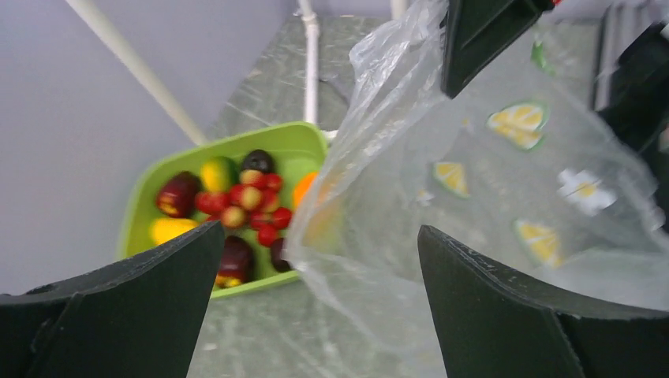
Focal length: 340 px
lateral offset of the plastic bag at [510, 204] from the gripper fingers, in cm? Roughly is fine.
Right: 26 cm.

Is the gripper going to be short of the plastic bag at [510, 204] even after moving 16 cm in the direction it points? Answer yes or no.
Yes.

